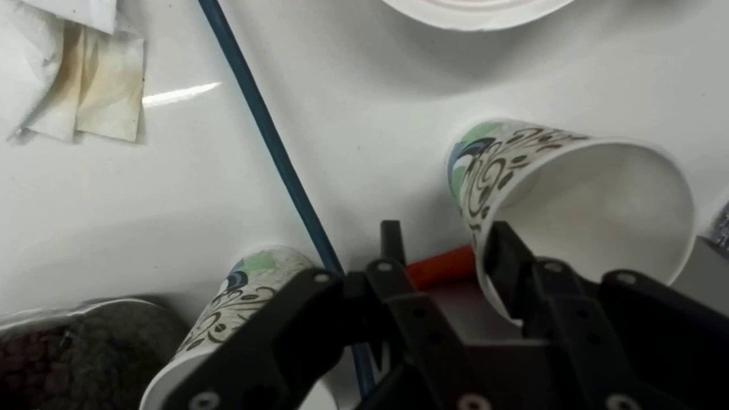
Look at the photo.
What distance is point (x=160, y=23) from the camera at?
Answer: Around 22 centimeters.
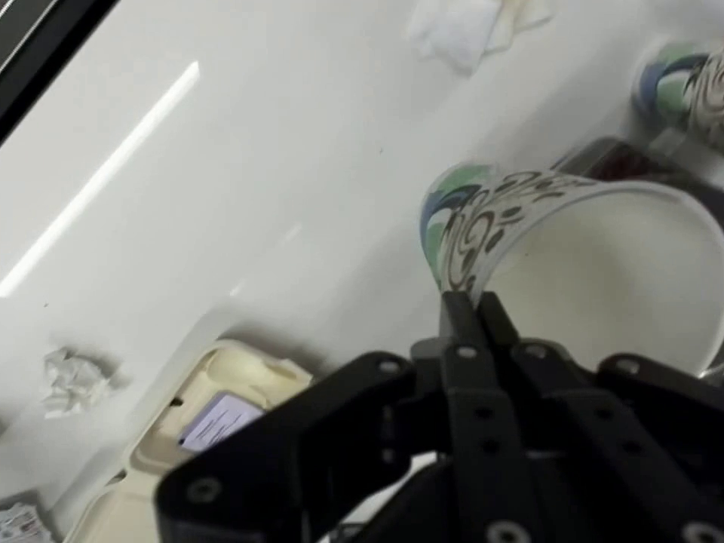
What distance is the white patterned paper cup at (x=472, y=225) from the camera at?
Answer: Around 19 centimeters.
